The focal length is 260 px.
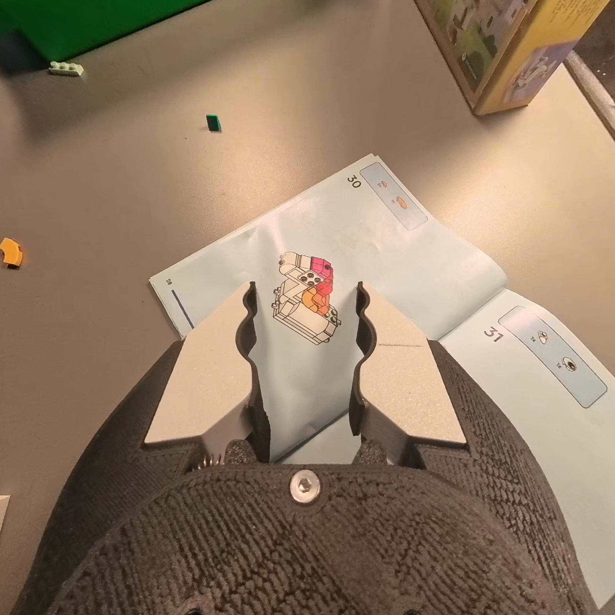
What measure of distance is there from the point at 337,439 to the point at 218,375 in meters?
0.079

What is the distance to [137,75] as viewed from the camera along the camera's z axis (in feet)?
0.689

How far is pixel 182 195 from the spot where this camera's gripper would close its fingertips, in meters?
0.108

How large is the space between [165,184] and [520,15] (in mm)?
236

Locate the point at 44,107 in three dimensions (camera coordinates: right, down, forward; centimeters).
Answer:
(-20.5, -15.6, 20.0)

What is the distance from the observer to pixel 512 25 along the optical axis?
0.152 m

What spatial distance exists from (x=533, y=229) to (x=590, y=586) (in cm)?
18.0

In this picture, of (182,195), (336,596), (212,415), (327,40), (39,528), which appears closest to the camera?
(336,596)

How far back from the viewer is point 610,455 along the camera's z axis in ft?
0.415

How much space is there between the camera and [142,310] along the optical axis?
152 mm

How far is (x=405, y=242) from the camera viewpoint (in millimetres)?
164

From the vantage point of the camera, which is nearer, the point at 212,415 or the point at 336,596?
the point at 336,596

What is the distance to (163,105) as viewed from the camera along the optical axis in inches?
7.87

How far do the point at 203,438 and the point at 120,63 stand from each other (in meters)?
0.308

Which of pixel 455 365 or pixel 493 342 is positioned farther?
pixel 493 342

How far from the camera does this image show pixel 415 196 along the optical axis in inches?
6.83

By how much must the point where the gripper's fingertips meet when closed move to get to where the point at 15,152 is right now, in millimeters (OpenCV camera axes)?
(-212, -99, 34)

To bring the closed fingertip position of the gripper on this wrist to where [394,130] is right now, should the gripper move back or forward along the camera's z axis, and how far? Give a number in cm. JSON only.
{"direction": "forward", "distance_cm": 3.8}

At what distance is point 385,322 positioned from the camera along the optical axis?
102mm

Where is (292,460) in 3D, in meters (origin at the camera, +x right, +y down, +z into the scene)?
(-0.007, 0.075, 0.127)

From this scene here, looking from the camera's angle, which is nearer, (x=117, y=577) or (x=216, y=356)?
(x=117, y=577)

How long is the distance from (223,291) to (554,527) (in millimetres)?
152

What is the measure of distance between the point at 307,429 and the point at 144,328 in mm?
108

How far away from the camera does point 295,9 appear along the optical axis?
0.233 meters

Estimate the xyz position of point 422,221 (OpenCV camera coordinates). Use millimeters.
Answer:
(75, -56, 168)

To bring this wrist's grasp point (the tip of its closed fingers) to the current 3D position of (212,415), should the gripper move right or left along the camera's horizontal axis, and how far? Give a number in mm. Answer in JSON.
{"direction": "left", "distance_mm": 25}

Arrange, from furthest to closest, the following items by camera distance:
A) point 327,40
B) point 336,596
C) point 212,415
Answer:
1. point 327,40
2. point 212,415
3. point 336,596
